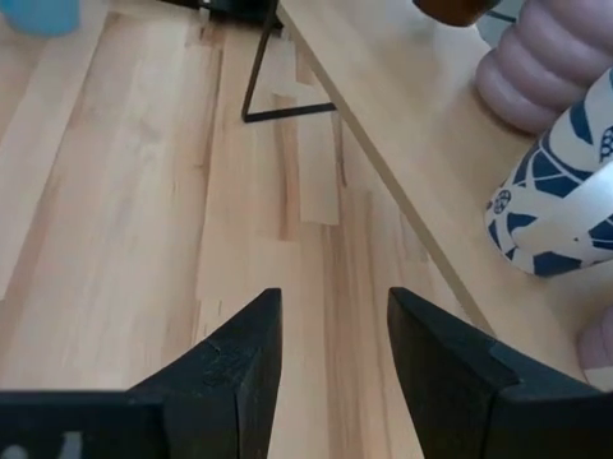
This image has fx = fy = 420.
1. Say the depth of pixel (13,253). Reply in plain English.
The image puts pixel (13,253) at a depth of 32.0 cm.
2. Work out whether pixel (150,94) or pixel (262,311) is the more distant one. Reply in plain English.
Between pixel (150,94) and pixel (262,311), the one lying at greater depth is pixel (150,94).
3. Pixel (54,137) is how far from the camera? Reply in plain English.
The camera sees pixel (54,137) at a depth of 38.3 cm.
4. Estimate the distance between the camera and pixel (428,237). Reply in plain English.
The range from the camera to pixel (428,237) is 26.3 cm.
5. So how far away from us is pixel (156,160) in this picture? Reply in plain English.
The camera sees pixel (156,160) at a depth of 40.4 cm.
